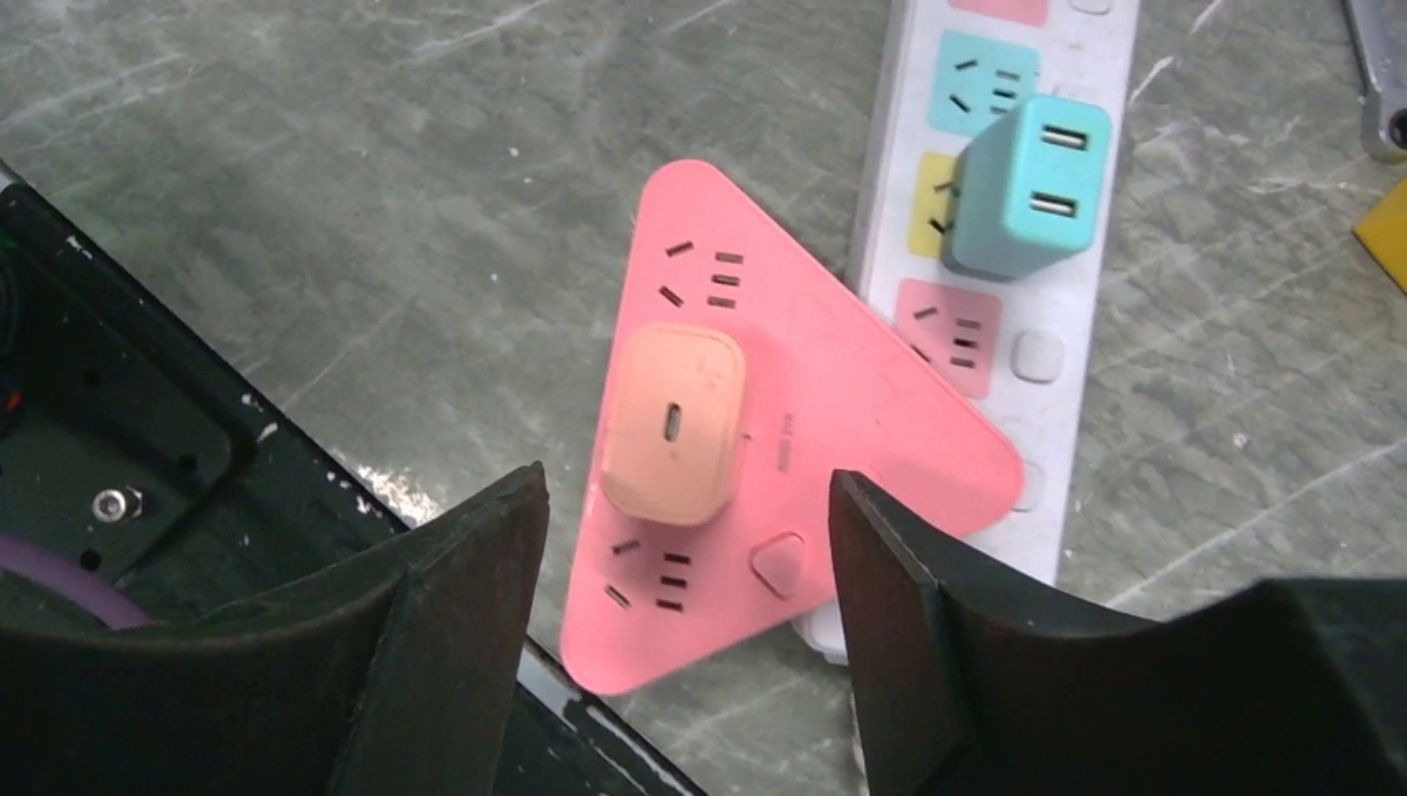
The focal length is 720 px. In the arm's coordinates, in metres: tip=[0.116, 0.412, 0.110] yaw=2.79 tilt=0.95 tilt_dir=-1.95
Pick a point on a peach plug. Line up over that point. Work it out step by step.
Peach plug: pixel (672, 423)
Going straight down, the gripper lands at: (688, 484)
Offset right in the image: about -0.004 m
Offset up in the image: about 0.013 m
Image right, in the arm's axes = (cos(yaw), sin(yaw)) = (cos(2.79), sin(2.79)) = (-0.939, 0.344)
Image up, in the arm's axes = (-sin(yaw), cos(yaw)) = (-0.344, -0.939)
Move = offset right * image right + offset up * image up = -0.004 * (-0.939, 0.344) + 0.013 * (-0.344, -0.939) = (-0.001, -0.014) m
Target = tip + move = (0.116, 0.412) + (-0.001, -0.014) = (0.115, 0.398) m
Length of the move = sqrt((-0.001)^2 + (-0.014)^2) = 0.014 m
Lined up before moving (within 0.02 m)? 0.014 < 0.02, so yes
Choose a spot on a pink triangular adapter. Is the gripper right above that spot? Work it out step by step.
Pink triangular adapter: pixel (847, 417)
Going straight down, the gripper lands at: (688, 484)
Offset right in the image: about 0.042 m
Offset up in the image: about 0.016 m
Image right, in the arm's axes = (cos(yaw), sin(yaw)) = (cos(2.79), sin(2.79)) = (-0.939, 0.344)
Image up, in the arm's axes = (-sin(yaw), cos(yaw)) = (-0.344, -0.939)
Move = offset right * image right + offset up * image up = 0.042 * (-0.939, 0.344) + 0.016 * (-0.344, -0.939) = (-0.045, -0.001) m
Target = tip + move = (0.116, 0.412) + (-0.045, -0.001) = (0.071, 0.411) m
Length of the move = sqrt((-0.045)^2 + (-0.001)^2) = 0.045 m
Lined up (within 0.02 m)? 0.045 >= 0.02, so no
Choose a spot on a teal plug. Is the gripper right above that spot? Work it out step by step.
Teal plug: pixel (1029, 184)
Going straight down, the gripper lands at: (688, 484)
Offset right in the image: about 0.087 m
Offset up in the image: about 0.074 m
Image right, in the arm's axes = (cos(yaw), sin(yaw)) = (cos(2.79), sin(2.79)) = (-0.939, 0.344)
Image up, in the arm's axes = (-sin(yaw), cos(yaw)) = (-0.344, -0.939)
Move = offset right * image right + offset up * image up = 0.087 * (-0.939, 0.344) + 0.074 * (-0.344, -0.939) = (-0.107, -0.040) m
Target = tip + move = (0.116, 0.412) + (-0.107, -0.040) = (0.009, 0.372) m
Length of the move = sqrt((-0.107)^2 + (-0.040)^2) = 0.114 m
Lined up (within 0.02 m)? 0.114 >= 0.02, so no
